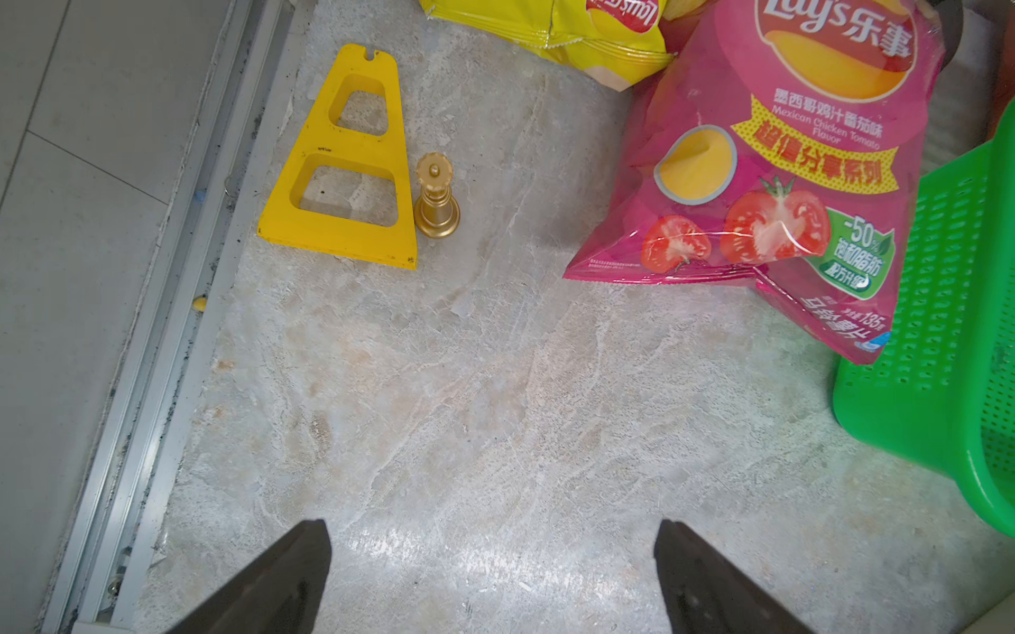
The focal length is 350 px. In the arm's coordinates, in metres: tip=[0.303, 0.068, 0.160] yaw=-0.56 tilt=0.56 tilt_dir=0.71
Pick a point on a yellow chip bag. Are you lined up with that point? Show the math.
Yellow chip bag: pixel (618, 40)
Spot straight below the gripper: (455, 423)
Offset right in the image ≈ 0.092 m
Offset up in the image ≈ 0.217 m
Image right, in the arm's axes = (cos(yaw), sin(yaw)) = (cos(-0.56), sin(-0.56)) = (0.847, -0.531)
Image up, in the arm's axes = (-sin(yaw), cos(yaw)) = (0.531, 0.847)
Move = offset right × image right + offset up × image up = 0.092 × (0.847, -0.531) + 0.217 × (0.531, 0.847) = (0.193, 0.135) m
Goal = tip + move = (0.303, 0.068) + (0.193, 0.135) = (0.496, 0.203) m
Distance to move = √(0.193² + 0.135²) = 0.236 m
Lined up (within 0.02 m)? 0.236 ≥ 0.02, so no
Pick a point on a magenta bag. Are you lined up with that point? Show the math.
Magenta bag: pixel (769, 168)
Spot straight below the gripper: (455, 423)
Offset right in the image ≈ 0.157 m
Offset up in the image ≈ 0.134 m
Image right, in the arm's axes = (cos(yaw), sin(yaw)) = (cos(-0.56), sin(-0.56)) = (0.847, -0.531)
Image up, in the arm's axes = (-sin(yaw), cos(yaw)) = (0.531, 0.847)
Move = offset right × image right + offset up × image up = 0.157 × (0.847, -0.531) + 0.134 × (0.531, 0.847) = (0.204, 0.030) m
Goal = tip + move = (0.303, 0.068) + (0.204, 0.030) = (0.507, 0.098) m
Distance to move = √(0.204² + 0.030²) = 0.206 m
Lined up (within 0.02 m)? 0.206 ≥ 0.02, so no
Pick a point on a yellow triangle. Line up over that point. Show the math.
Yellow triangle: pixel (329, 146)
Spot straight below the gripper: (455, 423)
Offset right in the image ≈ -0.080 m
Offset up in the image ≈ 0.168 m
Image right, in the arm's axes = (cos(yaw), sin(yaw)) = (cos(-0.56), sin(-0.56)) = (0.847, -0.531)
Image up, in the arm's axes = (-sin(yaw), cos(yaw)) = (0.531, 0.847)
Move = offset right × image right + offset up × image up = -0.080 × (0.847, -0.531) + 0.168 × (0.531, 0.847) = (0.021, 0.185) m
Goal = tip + move = (0.303, 0.068) + (0.021, 0.185) = (0.324, 0.253) m
Distance to move = √(0.021² + 0.185²) = 0.186 m
Lined up before the move (within 0.02 m)? 0.186 ≥ 0.02, so no
